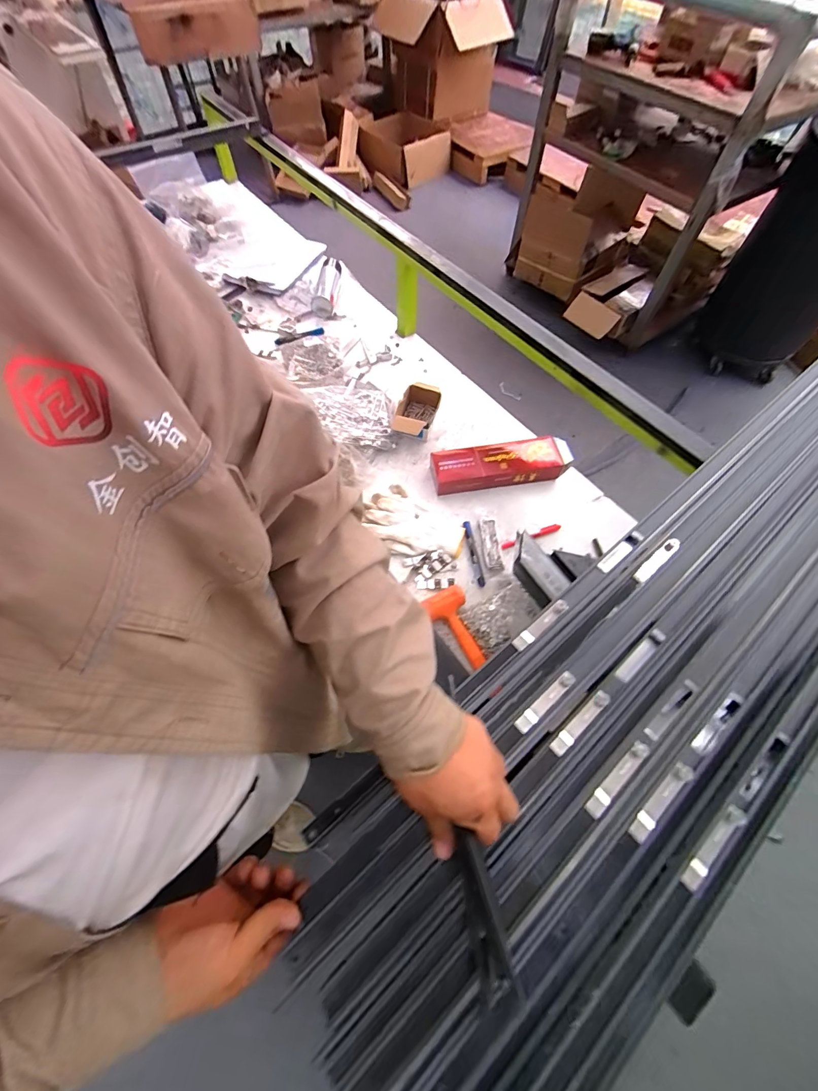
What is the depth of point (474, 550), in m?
0.823
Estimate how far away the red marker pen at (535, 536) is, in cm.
85.2
